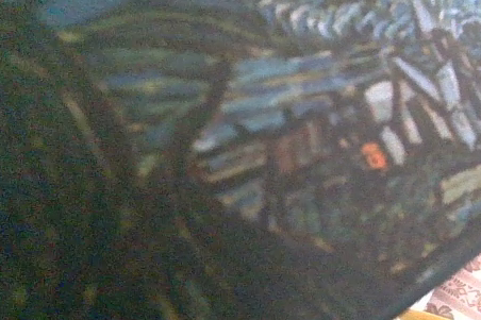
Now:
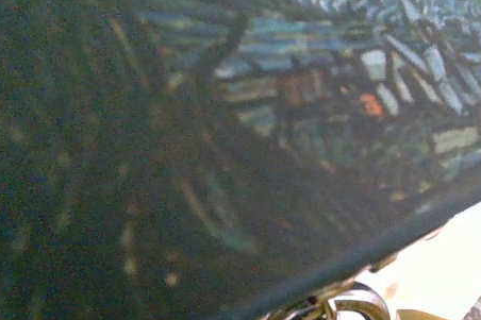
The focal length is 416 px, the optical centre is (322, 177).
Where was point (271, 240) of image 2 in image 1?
moved
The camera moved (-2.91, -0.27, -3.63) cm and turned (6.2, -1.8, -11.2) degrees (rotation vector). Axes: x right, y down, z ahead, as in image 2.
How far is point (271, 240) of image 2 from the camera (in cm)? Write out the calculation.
Match in image 1: it moved, so can't triangulate
Depth by eye ~ 6.0 cm
